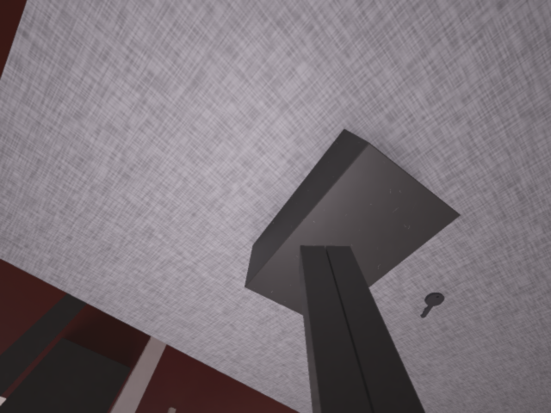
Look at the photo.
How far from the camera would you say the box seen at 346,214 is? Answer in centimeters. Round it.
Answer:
18 centimeters
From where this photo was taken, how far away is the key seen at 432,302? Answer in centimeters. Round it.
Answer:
33 centimeters
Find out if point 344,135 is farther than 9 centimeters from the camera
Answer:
yes
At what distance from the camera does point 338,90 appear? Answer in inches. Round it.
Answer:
8 inches
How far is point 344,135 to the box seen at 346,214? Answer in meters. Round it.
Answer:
0.08 meters
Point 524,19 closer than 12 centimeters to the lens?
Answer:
no
